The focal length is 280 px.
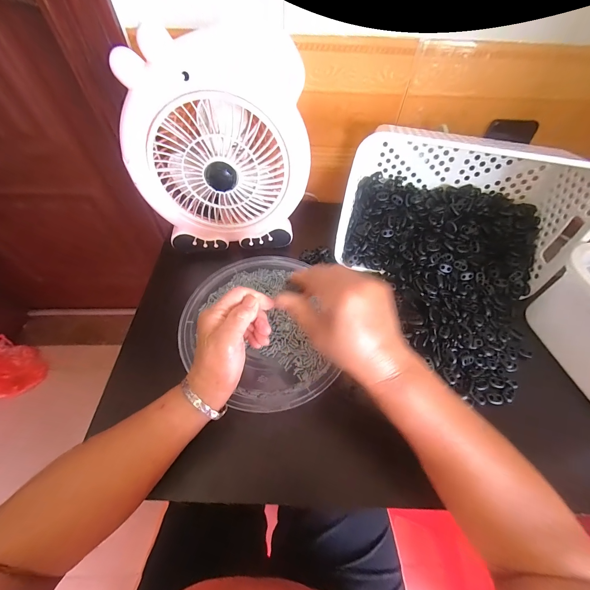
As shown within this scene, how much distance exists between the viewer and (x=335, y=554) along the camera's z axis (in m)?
0.38

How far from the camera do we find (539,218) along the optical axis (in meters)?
0.44

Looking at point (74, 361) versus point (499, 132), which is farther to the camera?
point (74, 361)

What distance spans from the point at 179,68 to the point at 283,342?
1.148 ft

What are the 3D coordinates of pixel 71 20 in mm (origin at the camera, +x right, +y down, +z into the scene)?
(-283, -347, 354)

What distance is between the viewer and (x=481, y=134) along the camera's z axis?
0.48 m

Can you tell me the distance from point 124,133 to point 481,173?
0.52 meters

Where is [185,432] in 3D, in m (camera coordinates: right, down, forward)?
(-0.106, 0.132, 0.270)

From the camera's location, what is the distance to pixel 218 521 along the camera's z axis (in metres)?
0.47

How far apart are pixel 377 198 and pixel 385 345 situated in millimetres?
305

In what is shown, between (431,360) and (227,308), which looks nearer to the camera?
(227,308)

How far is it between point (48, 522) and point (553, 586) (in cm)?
38.2

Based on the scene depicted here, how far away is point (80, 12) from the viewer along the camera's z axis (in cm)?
34.8

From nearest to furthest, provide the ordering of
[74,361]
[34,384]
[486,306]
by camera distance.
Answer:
1. [486,306]
2. [34,384]
3. [74,361]

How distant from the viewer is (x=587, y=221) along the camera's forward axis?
0.36 m

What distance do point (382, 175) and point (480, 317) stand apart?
0.27 meters

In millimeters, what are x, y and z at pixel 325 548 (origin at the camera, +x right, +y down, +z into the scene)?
(41, 349, 385)

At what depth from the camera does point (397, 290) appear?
45.0 cm

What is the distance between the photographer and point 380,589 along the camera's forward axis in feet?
1.20

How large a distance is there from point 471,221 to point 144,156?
49.0 centimetres

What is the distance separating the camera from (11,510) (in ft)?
0.75

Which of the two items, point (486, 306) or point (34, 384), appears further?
point (34, 384)

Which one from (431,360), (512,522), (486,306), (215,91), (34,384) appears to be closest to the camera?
(512,522)
